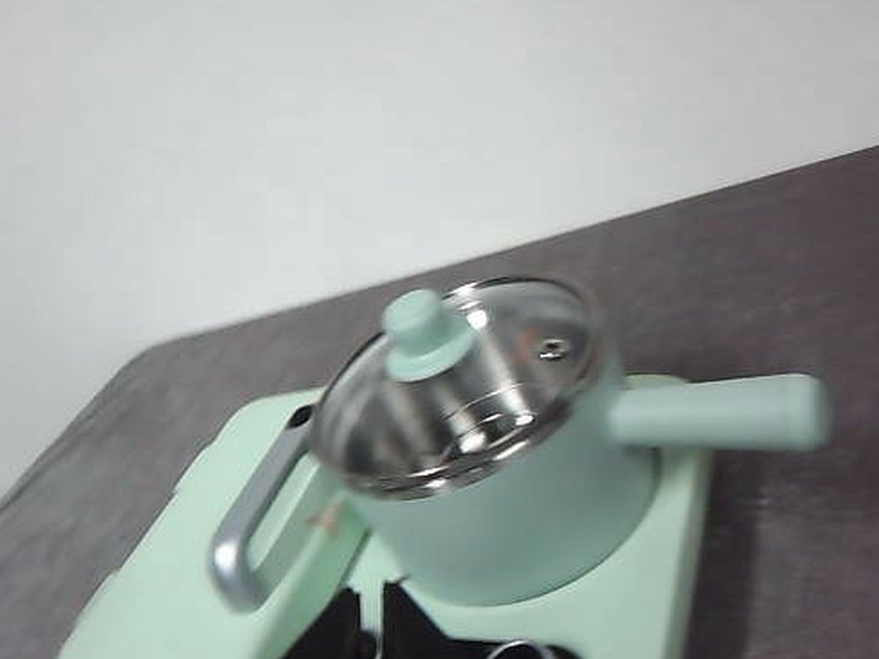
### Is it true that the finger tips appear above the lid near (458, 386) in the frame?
No.

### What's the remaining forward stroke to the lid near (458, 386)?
Counting only the direction the gripper points, the lid near (458, 386) is ahead of the jaw tips by 0.278 metres.

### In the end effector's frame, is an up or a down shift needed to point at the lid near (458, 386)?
For pointing at the lid near (458, 386), the required vertical shift in the end effector's frame is down.

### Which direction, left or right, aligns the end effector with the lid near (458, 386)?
To reach the lid near (458, 386), the hand has to go right.

